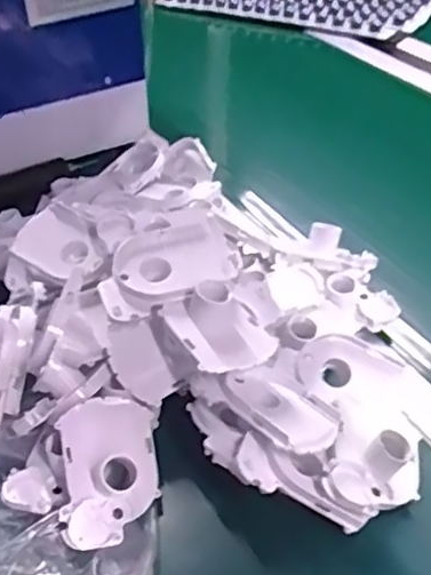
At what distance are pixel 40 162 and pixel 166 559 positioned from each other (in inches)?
19.66

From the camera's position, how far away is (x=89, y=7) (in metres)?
0.71

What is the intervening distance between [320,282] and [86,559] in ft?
0.96

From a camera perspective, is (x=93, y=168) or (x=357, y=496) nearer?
(x=357, y=496)

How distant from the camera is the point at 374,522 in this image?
1.447ft

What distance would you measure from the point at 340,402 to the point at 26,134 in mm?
466

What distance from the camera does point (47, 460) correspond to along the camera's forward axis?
1.520ft

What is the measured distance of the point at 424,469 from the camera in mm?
471

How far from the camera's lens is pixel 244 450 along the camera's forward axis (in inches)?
17.28

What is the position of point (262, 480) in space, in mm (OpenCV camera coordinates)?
(31, 127, 425)

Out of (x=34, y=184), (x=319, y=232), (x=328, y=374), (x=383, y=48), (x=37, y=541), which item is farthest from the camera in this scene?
(x=383, y=48)

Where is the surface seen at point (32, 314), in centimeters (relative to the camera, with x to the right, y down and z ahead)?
(-14.0, 2.1, 49.7)

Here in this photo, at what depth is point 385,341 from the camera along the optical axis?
60.3cm

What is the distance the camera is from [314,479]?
442 mm

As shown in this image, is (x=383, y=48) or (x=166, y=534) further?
(x=383, y=48)

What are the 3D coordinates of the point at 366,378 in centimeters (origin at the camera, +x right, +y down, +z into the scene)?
(11.7, 7.2, 52.2)

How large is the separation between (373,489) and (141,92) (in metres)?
0.54

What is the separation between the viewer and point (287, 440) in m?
0.43

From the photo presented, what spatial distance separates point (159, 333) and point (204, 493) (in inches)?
4.79

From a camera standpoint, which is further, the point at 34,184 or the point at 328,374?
the point at 34,184

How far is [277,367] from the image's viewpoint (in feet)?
1.70

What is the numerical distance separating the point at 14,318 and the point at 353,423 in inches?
10.33

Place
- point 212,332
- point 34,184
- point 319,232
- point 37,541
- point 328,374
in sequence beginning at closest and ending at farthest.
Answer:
point 37,541
point 212,332
point 328,374
point 319,232
point 34,184
